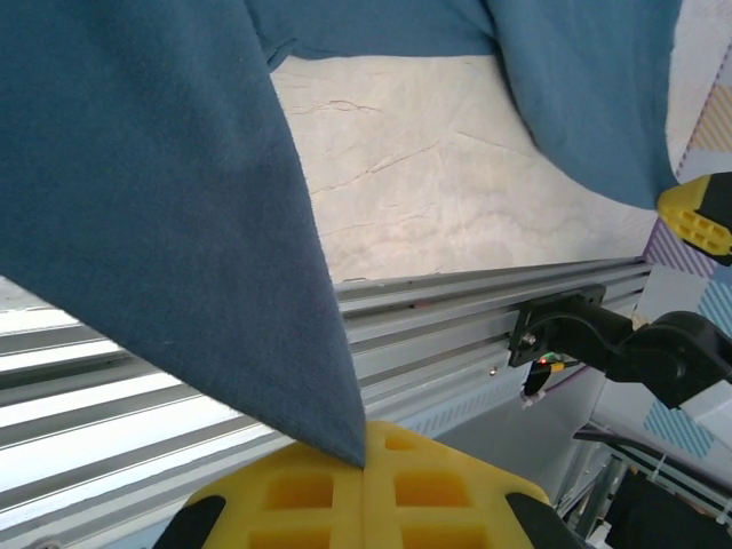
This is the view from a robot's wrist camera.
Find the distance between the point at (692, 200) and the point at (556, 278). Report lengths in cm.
About 14.2 centimeters.
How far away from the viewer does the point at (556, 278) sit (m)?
About 0.459 meters.
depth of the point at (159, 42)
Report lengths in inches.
About 5.0 inches.
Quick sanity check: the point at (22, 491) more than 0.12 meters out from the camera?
Yes.
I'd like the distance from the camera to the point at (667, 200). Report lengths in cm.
About 36.4 centimeters.
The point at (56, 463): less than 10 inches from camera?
Yes.
